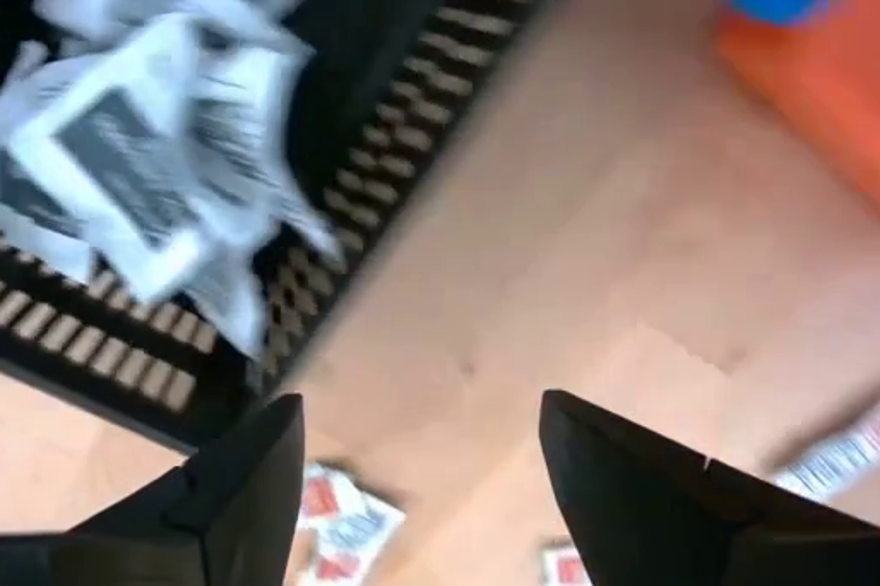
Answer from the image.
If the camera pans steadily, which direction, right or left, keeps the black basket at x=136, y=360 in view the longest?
left
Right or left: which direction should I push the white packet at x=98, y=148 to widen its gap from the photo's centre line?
left
